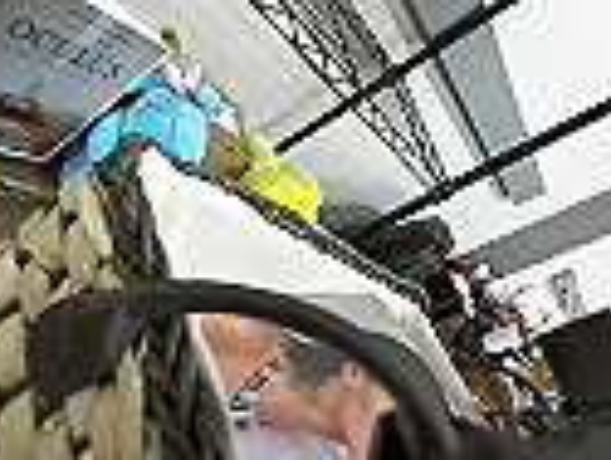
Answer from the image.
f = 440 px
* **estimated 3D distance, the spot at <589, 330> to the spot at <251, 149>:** 189.3 centimeters
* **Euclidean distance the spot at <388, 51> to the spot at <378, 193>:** 55.8 centimeters
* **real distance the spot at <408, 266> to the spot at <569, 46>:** 67.5 centimeters
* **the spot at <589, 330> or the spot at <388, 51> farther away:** The spot at <589, 330>
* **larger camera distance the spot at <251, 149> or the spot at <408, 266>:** The spot at <408, 266>
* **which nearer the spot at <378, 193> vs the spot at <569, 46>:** The spot at <569, 46>
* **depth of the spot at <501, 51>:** 103.1 centimeters
